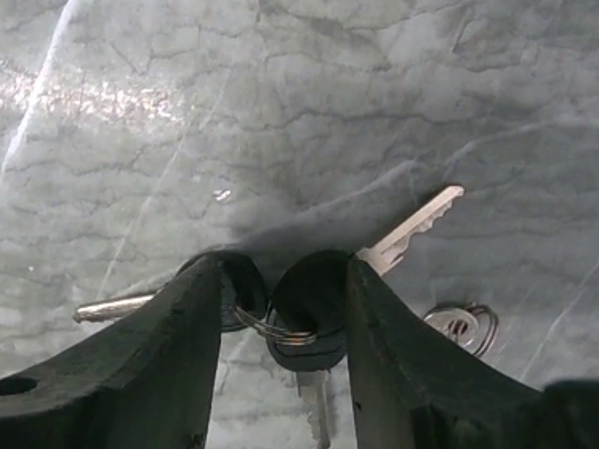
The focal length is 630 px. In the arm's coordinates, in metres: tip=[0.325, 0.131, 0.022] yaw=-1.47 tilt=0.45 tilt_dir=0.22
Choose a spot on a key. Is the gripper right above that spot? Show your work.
Key: at (311, 313)
Where the gripper would land: (285, 248)
Error right in the image ~ 0.007 m
Error up in the image ~ -0.017 m
Image right, in the arm's axes = (cos(yaw), sin(yaw)) = (cos(-1.47), sin(-1.47)) = (0.101, -0.995)
Image up, in the arm's axes = (-sin(yaw), cos(yaw)) = (0.995, 0.101)
Move = error right * image right + error up * image up = 0.007 * (0.101, -0.995) + (-0.017) * (0.995, 0.101) = (-0.016, -0.009) m
Target = tip + move = (0.325, 0.131) + (-0.016, -0.009) = (0.309, 0.122) m
Length of the move = sqrt((-0.016)**2 + (-0.009)**2) = 0.018 m
Lined up (within 0.02 m)? 0.018 < 0.02, so yes
